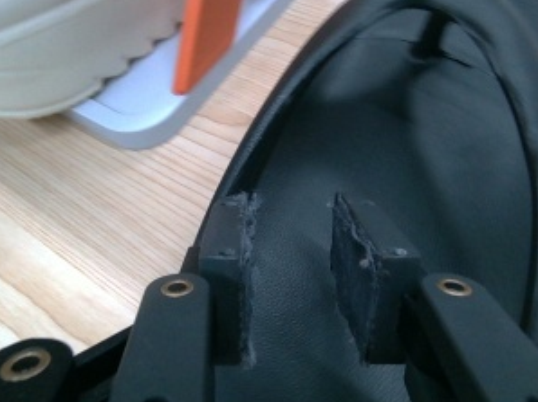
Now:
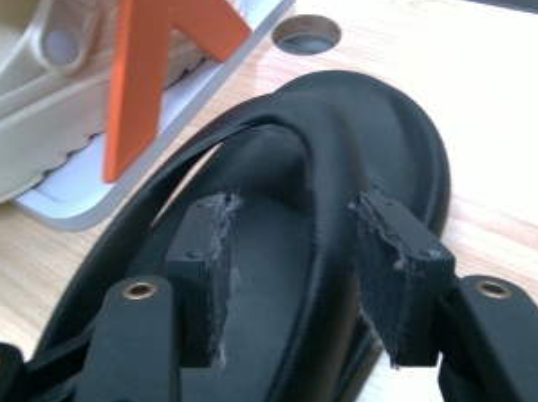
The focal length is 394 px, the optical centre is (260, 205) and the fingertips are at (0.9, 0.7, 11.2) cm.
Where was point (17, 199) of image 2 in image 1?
[73, 109]
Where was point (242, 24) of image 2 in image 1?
out of view
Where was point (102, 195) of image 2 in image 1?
[170, 109]
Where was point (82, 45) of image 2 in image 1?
out of view
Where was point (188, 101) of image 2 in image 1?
[266, 7]
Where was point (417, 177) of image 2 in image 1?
out of view
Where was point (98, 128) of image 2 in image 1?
[164, 33]
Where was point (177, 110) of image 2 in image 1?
[253, 17]
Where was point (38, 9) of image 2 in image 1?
out of view
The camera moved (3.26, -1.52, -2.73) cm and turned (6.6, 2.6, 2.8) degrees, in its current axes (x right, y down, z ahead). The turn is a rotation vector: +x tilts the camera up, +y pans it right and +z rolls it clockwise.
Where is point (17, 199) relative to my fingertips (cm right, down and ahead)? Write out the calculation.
Match in image 1: (73, 109)
Lens distortion: small
Without the rotation = (73, 109) rotated by (-6.6, -2.6, -2.8) degrees = (51, 164)
Disparity in y = 164 - 199 = -35 px
Pixels from centre = 164 - 205 = -41 px
Depth = (focal length · move down - pixels from centre · move ahead) / disparity = (394 · (-1.52) - (-41) · (-2.73)) / (-35) = (-598.88 - 111.93) / (-35) = -710.81 / (-35) = 20.3 cm
Right of the camera ≈ -12.7 cm
Down from the camera ≈ -0.3 cm
From the fingertips = (right, down, depth) - fingertips = (-12.7, -0.3, 20.3) - (0.9, 0.7, 11.2) = (-13.6, -1.0, 9.1) cm
Would closing now pinch that exact spot? no
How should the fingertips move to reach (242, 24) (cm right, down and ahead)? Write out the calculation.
Match in image 1: out of view, so can't triangulate
Depth ≈ 25.2 cm
Right of the camera = (x - centre x) · depth / focal length = (242 - 260) · 25.2 / 394 = -1.2 cm
Down from the camera = (y - centre y) · depth / focal length = (24 - 205) · 25.2 / 394 = -11.6 cm
From the fingertips = (right, down, depth) - fingertips = (-1.2, -11.6, 25.2) - (0.9, 0.7, 11.2) = (-2.1, -12.3, 14.0) cm
Would closing now pinch that exact spot? no
